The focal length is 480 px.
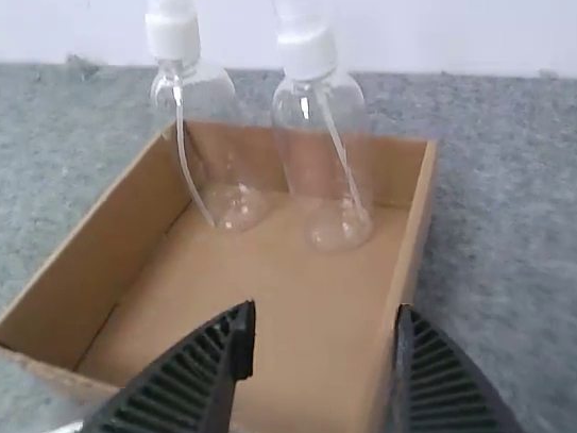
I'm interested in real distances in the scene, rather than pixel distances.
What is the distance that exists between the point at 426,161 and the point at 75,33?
0.37m

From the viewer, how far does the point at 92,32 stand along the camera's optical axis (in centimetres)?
44.2

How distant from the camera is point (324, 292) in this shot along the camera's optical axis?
0.25 m

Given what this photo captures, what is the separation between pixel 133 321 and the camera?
25.9cm

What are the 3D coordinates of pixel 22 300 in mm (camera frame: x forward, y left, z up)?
(215, 116, -37)

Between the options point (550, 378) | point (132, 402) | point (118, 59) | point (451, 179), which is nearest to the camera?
point (132, 402)

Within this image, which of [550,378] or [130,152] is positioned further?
[130,152]

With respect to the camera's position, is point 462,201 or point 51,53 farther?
point 51,53

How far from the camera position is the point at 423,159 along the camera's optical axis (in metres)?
0.24

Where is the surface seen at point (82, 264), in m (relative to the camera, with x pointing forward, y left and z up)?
(0.244, 0.103, -0.024)

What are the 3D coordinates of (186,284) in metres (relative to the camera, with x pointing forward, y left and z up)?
(0.269, 0.057, -0.038)

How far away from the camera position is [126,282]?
10.65 inches

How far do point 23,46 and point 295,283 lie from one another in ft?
1.32

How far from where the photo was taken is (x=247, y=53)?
0.40 metres

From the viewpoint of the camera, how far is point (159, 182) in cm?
28.3

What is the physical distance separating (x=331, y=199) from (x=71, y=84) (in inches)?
12.44

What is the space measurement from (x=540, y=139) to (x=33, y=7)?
0.44 m

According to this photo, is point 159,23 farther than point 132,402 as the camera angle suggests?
Yes

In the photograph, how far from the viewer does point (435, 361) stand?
9.8 cm

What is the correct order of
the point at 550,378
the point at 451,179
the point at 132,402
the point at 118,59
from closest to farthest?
the point at 132,402
the point at 550,378
the point at 451,179
the point at 118,59

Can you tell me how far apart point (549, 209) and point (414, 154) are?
8.4 centimetres

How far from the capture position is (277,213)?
0.952 ft

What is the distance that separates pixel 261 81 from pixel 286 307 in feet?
0.72
